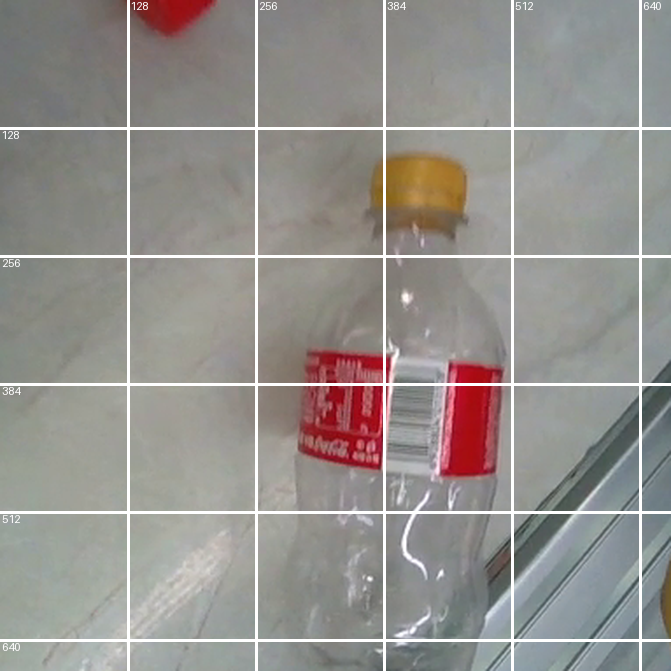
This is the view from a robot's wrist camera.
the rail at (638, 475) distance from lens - 11.4 in
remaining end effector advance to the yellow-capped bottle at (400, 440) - 3.3 in
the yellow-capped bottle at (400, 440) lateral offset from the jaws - right: 0.9 in
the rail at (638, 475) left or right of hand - right
